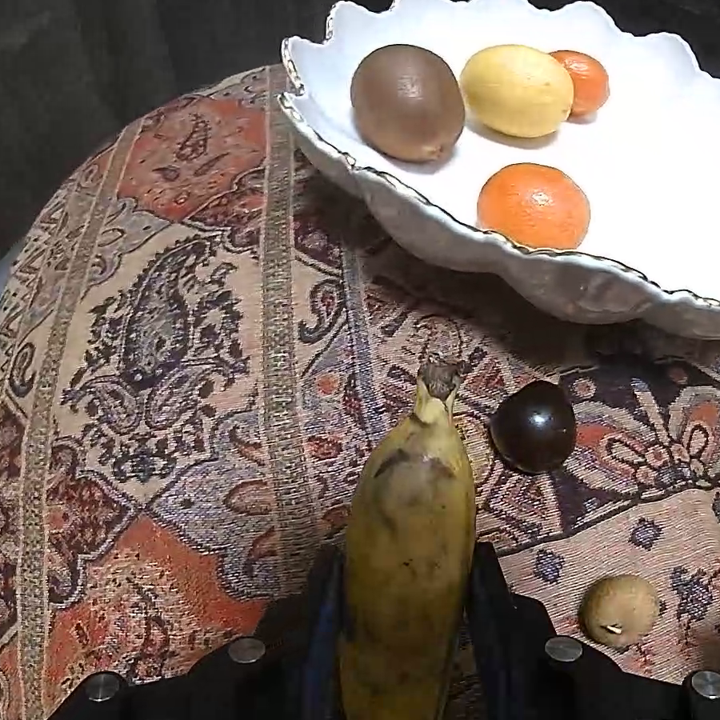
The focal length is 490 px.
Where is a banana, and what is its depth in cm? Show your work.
Pixel: (410, 526)
Opposite edges: (346, 550), (469, 571)
Size in pixels = √((469 - 346)² + (571 - 550)²) = 125 px
Actual size ≈ 2.7 cm
Depth = focal length × actual size / size in pixels = 490 × 2.7 / 125 = 10.6 cm
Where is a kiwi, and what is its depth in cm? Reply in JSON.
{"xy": [406, 97], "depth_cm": 17.9}
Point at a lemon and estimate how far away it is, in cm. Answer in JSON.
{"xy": [518, 90], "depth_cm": 19.4}
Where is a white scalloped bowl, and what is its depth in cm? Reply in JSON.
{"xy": [713, 234], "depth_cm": 20.8}
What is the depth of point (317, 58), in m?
0.18
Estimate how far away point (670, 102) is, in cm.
23.0
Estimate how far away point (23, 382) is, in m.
0.17
